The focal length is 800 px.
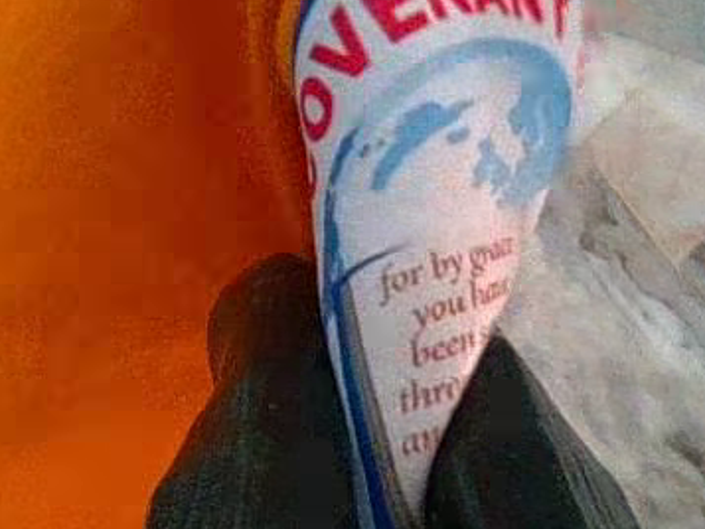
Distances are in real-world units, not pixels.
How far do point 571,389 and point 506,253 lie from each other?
0.97m

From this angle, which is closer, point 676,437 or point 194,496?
point 194,496

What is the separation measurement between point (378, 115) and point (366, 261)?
1.1 cm

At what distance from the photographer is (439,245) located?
6.1cm

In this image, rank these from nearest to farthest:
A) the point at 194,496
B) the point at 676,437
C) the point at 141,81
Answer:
the point at 194,496 → the point at 141,81 → the point at 676,437

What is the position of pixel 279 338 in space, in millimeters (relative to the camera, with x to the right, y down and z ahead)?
(-6, 6, 70)

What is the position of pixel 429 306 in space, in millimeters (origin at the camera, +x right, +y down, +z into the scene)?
(6, 3, 62)

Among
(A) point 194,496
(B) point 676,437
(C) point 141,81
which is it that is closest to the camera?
(A) point 194,496

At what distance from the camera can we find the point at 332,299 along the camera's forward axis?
65mm

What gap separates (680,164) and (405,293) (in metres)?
1.10

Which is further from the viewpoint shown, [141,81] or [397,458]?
[141,81]

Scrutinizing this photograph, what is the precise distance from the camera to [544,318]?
988 mm

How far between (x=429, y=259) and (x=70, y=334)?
67 mm

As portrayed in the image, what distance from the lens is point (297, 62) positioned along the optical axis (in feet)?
0.22

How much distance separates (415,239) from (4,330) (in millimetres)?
75

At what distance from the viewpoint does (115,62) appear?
98mm

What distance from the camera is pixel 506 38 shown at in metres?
0.06

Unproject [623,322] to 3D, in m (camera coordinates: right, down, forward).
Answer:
(0.334, 0.073, 1.022)

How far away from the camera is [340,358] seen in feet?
0.21

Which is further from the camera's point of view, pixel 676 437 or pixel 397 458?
pixel 676 437

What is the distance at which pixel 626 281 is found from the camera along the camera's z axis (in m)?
1.03

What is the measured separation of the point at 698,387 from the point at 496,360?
1.08 meters

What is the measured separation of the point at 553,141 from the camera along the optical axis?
0.215 feet
